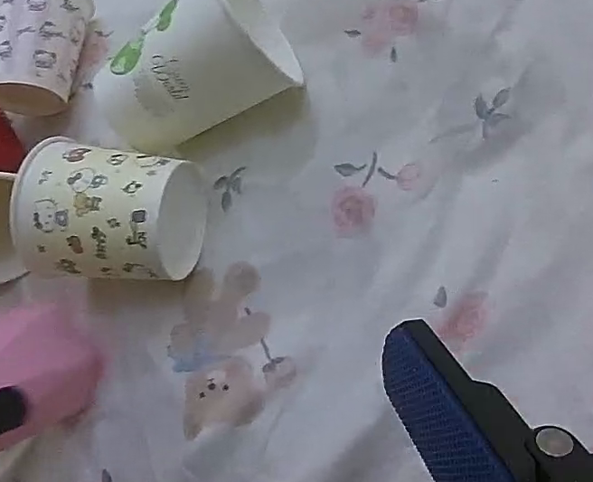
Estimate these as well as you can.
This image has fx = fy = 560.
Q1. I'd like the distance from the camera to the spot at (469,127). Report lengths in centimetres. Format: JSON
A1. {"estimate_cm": 21.7}

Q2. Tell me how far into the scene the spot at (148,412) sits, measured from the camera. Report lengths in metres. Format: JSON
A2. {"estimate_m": 0.250}

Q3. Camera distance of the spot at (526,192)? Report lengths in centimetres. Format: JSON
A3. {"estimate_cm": 20.1}

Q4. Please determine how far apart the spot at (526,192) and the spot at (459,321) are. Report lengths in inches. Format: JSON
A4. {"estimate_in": 2.1}

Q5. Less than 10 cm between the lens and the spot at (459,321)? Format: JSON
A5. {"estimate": false}

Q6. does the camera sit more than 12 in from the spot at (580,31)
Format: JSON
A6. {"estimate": false}

